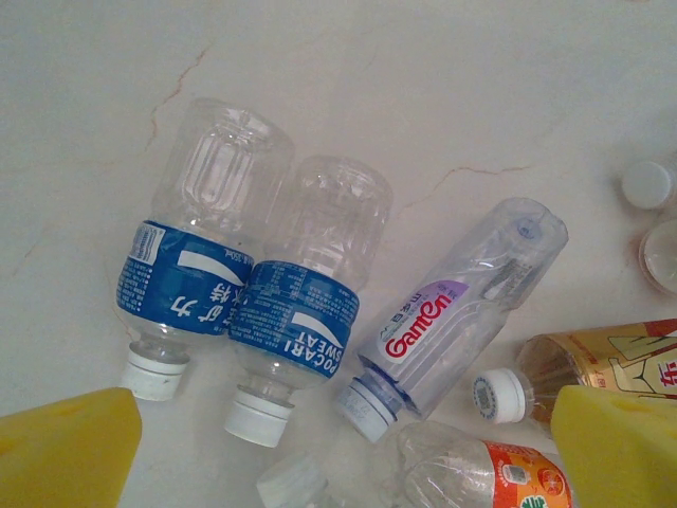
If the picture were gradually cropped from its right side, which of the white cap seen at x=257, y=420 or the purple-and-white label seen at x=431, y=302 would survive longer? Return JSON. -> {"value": "the white cap"}
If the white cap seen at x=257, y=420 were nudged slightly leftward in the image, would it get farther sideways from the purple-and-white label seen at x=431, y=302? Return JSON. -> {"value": "yes"}
